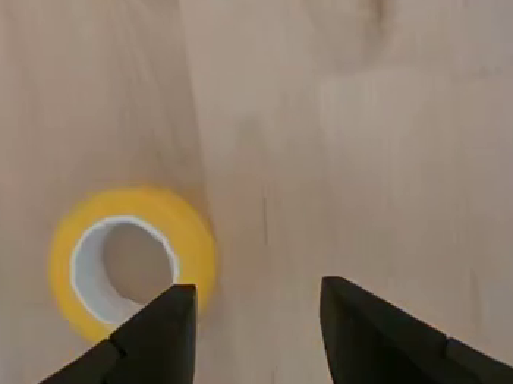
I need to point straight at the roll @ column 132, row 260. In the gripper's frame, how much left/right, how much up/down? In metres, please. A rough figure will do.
left 0.05, down 0.04

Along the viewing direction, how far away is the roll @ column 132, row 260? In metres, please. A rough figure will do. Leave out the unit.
0.21

